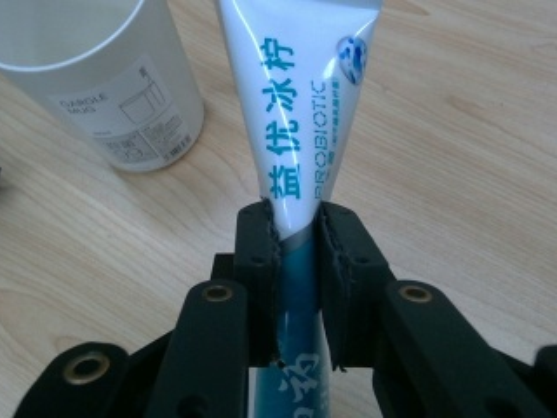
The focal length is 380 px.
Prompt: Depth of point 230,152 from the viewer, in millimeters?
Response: 219 mm

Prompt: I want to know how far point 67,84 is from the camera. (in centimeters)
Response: 13 cm

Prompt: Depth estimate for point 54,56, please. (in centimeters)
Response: 18 cm

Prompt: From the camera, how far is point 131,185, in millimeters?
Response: 215 mm

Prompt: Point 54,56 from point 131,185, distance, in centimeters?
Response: 8 cm

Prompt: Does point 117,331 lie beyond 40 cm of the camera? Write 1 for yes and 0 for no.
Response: 0

